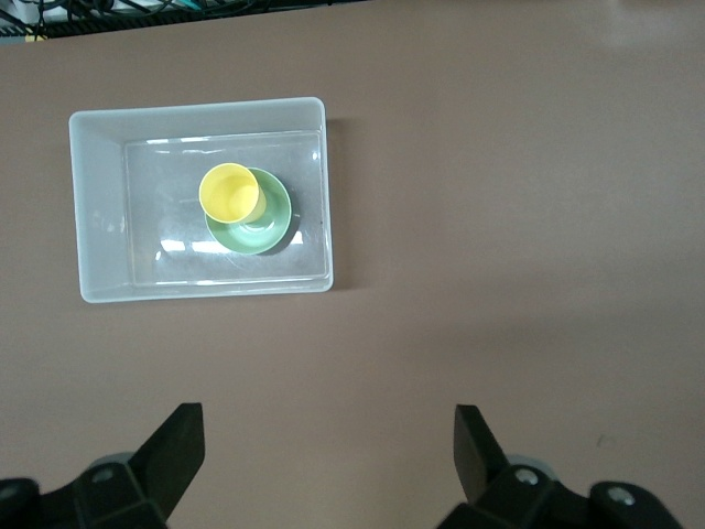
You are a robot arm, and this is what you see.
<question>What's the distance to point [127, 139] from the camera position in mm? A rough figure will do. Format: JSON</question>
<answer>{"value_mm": 615}</answer>
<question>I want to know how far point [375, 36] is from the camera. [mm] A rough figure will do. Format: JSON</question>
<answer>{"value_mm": 620}</answer>
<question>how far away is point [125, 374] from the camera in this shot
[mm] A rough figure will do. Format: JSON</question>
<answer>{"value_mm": 637}</answer>
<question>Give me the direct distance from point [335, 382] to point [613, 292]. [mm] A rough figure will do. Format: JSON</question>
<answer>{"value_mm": 431}</answer>
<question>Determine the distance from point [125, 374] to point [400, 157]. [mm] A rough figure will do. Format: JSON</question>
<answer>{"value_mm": 523}</answer>
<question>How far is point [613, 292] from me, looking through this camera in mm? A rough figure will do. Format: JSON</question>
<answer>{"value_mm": 626}</answer>
